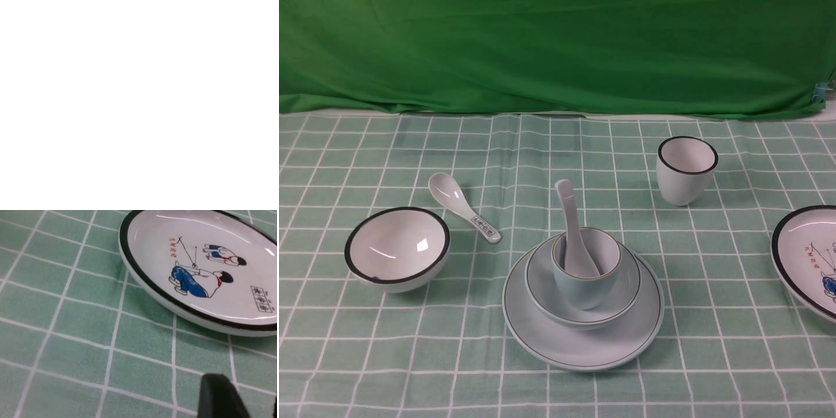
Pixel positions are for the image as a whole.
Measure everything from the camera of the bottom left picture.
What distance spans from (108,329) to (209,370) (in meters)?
0.083

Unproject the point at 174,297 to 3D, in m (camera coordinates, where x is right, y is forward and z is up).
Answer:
(0.029, 0.296, 0.013)

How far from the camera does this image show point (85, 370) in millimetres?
253

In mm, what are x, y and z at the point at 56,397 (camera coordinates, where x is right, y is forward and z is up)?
(-52, 233, -53)

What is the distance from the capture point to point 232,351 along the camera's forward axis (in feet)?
1.001

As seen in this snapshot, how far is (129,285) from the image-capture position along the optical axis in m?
0.329

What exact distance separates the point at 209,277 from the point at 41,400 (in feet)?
0.672

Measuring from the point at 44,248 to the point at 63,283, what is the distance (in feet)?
0.157

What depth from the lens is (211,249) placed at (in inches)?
15.44

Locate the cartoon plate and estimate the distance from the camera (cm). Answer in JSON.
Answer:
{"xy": [214, 269], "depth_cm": 36.8}

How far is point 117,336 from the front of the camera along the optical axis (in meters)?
0.282

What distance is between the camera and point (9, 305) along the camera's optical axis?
0.274 m

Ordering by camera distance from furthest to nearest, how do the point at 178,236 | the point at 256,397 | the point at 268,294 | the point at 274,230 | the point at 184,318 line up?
1. the point at 274,230
2. the point at 178,236
3. the point at 268,294
4. the point at 184,318
5. the point at 256,397

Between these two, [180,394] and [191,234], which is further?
[191,234]

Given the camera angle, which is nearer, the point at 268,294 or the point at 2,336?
the point at 2,336

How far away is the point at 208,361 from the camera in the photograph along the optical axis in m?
0.290

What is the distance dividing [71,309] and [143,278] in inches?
2.51

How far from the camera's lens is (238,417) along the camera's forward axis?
8.9cm
